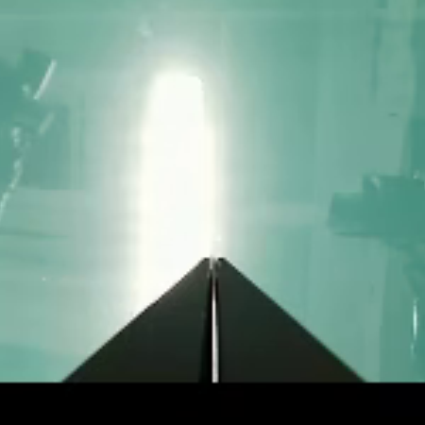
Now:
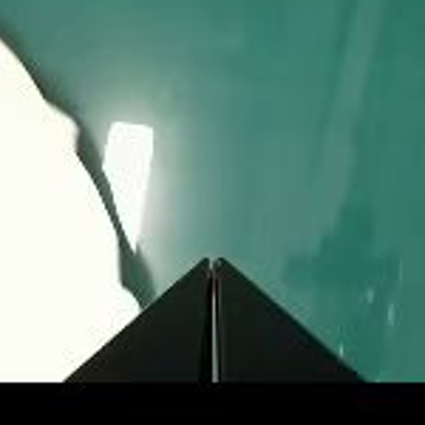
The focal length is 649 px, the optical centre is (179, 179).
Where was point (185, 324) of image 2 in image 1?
on the gripper
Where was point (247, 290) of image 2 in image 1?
on the gripper
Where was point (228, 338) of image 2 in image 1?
on the gripper
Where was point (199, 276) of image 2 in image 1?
on the gripper
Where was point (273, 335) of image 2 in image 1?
on the gripper
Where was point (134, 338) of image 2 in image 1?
on the gripper
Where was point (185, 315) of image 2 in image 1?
on the gripper
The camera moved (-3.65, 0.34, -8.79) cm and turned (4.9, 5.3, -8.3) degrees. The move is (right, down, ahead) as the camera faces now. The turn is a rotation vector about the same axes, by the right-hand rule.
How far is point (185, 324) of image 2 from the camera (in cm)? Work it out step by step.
Match in image 1: it moves with the camera, so can't triangulate
Depth ≈ 12.5 cm
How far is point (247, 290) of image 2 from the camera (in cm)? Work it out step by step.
Match in image 1: it moves with the camera, so can't triangulate
Depth ≈ 14.5 cm
